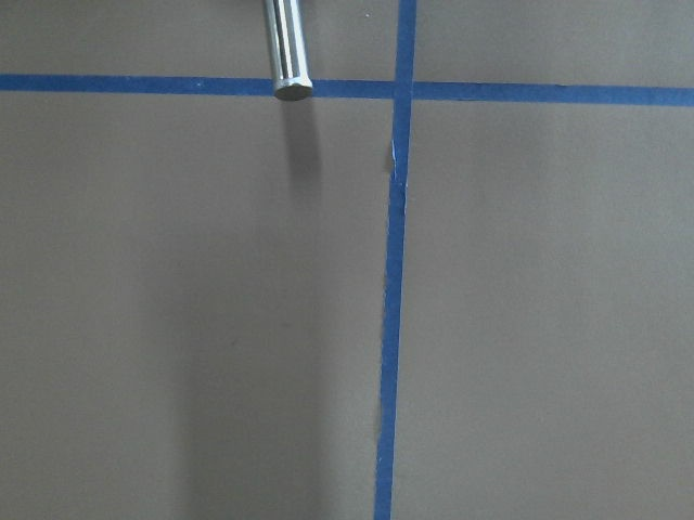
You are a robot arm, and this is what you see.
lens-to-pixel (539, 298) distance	11.5 inches
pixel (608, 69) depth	11.2 inches
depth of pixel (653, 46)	11.1 inches
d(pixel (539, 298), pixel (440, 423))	3.7 inches
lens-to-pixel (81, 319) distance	12.1 inches
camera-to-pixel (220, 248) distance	11.8 inches
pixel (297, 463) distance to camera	12.0 inches
